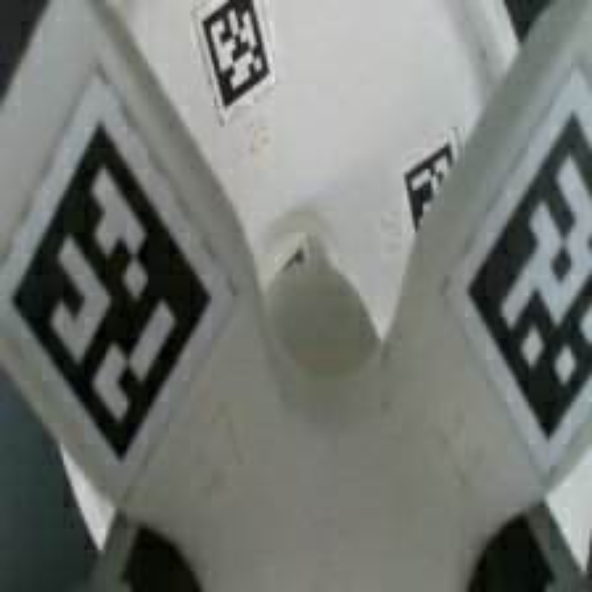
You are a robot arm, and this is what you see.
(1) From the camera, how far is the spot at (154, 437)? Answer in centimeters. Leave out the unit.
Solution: 5.8
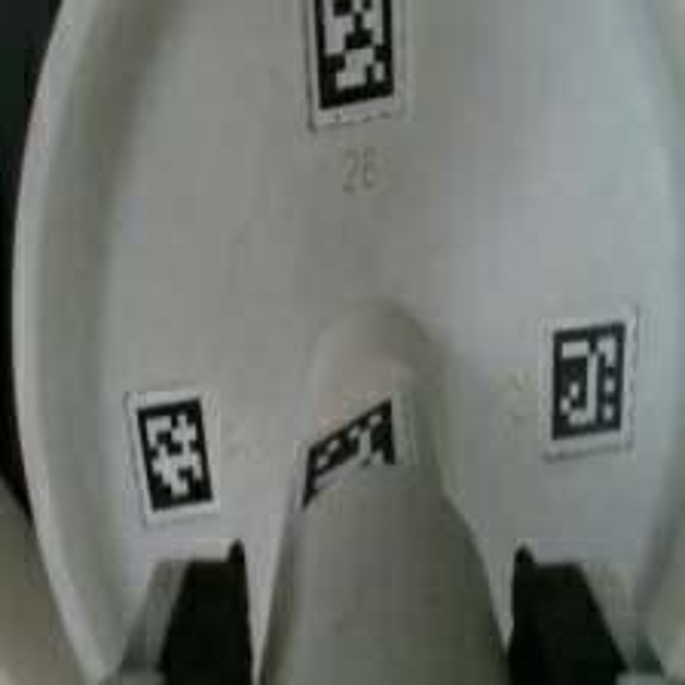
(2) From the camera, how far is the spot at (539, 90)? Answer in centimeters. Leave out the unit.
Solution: 12.5
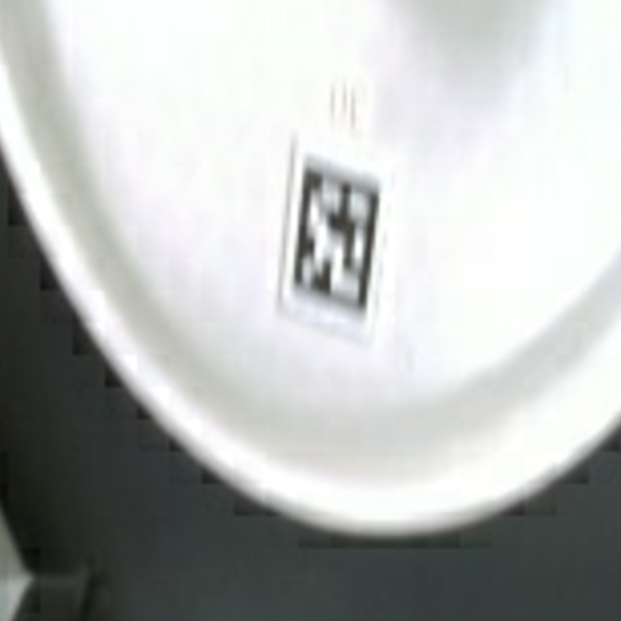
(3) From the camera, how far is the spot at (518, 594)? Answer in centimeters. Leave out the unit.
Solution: 19.1
